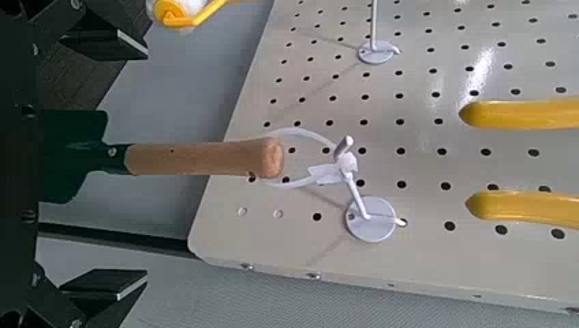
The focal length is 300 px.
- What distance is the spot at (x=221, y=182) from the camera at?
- 0.25m
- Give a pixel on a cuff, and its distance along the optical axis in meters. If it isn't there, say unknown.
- unknown
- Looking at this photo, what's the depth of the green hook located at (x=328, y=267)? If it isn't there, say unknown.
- unknown
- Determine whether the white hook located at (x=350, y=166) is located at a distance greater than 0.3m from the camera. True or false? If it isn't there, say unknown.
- false
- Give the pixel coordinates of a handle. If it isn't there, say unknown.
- (x=198, y=159)
